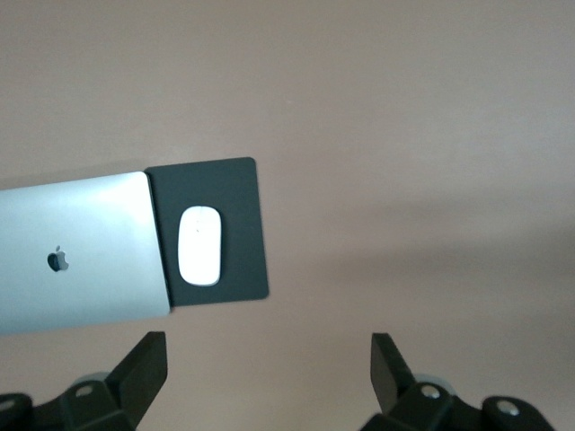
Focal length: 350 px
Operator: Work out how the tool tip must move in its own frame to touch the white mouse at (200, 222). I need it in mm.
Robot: 115mm left; 30mm up; 324mm forward
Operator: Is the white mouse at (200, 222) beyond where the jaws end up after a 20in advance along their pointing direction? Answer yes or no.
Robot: no
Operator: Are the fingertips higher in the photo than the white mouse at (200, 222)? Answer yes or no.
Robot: no
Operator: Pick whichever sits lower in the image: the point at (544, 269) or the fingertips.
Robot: the fingertips
